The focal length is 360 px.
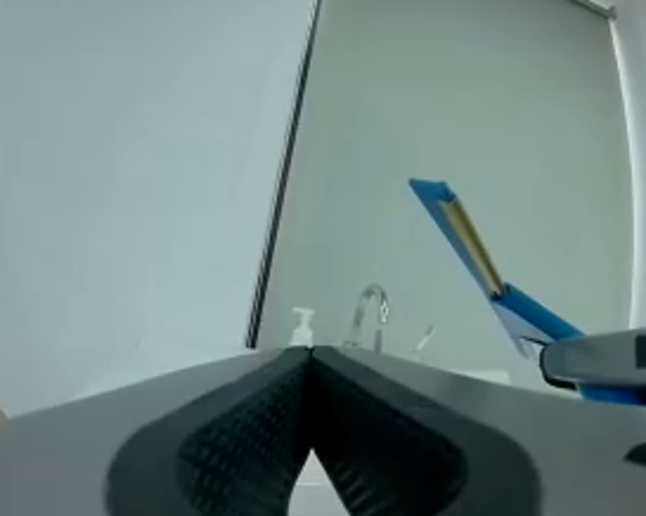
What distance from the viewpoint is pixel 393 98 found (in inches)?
44.31

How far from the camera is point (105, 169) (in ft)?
2.790

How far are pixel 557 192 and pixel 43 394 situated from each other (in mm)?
1818

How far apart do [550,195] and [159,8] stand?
1.526 m

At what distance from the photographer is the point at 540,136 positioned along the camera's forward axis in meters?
1.225

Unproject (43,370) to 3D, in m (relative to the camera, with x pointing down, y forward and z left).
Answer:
(0.342, 0.832, 0.747)

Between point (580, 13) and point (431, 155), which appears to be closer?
point (431, 155)

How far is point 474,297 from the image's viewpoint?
45.98 inches

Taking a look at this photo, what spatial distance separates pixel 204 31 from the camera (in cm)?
88.2

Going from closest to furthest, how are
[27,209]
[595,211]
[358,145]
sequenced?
[27,209] → [358,145] → [595,211]

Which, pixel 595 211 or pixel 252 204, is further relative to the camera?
pixel 595 211

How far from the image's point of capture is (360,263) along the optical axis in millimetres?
1108

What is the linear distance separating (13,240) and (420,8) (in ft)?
5.267

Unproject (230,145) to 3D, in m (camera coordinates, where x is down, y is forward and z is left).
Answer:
(-0.296, 0.899, 0.248)

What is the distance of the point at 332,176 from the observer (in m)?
1.092

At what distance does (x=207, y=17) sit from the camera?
882mm

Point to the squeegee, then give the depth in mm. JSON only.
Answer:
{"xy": [479, 266], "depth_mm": 193}

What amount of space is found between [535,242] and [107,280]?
138.5 cm
